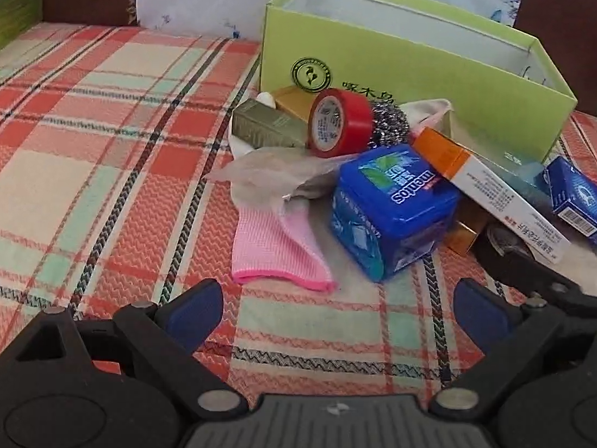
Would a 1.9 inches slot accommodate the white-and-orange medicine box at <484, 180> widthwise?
Yes
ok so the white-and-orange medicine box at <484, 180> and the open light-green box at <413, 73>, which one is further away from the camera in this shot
The open light-green box
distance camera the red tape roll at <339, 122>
Around 25.1 centimetres
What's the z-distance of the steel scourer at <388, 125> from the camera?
Around 27.3 centimetres
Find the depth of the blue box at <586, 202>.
Around 28.5 centimetres
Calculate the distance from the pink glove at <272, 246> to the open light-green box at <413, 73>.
Around 18.5 centimetres
